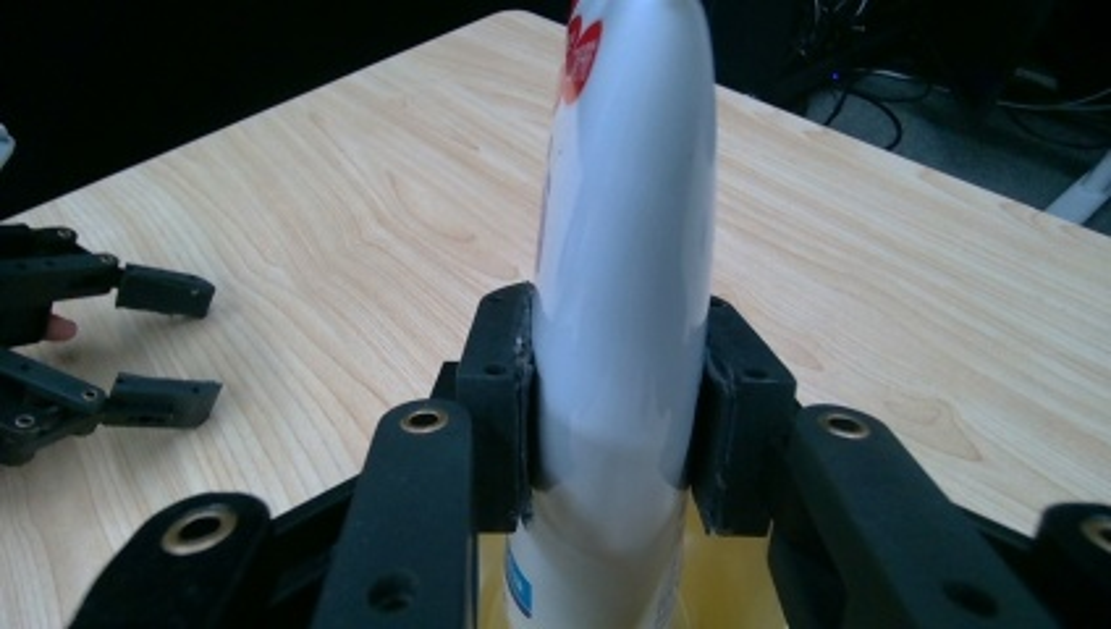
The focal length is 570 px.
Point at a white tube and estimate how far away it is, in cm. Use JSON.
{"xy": [627, 237], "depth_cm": 6.5}
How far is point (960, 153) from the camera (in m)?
1.41
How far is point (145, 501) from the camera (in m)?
0.23
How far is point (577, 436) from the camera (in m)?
0.07
